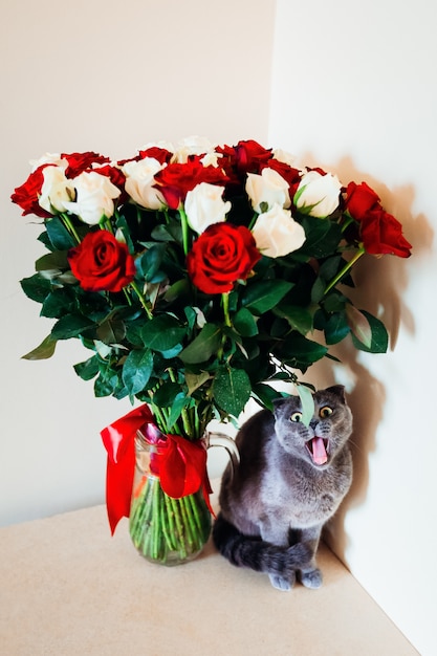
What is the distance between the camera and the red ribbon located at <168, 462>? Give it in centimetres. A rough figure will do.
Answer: 135
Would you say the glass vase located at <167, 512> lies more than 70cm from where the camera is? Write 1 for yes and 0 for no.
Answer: 1
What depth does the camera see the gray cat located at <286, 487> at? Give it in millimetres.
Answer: 1390
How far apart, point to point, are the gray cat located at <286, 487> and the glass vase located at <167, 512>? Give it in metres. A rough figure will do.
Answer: 0.20
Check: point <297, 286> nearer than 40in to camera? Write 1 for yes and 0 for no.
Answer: 0
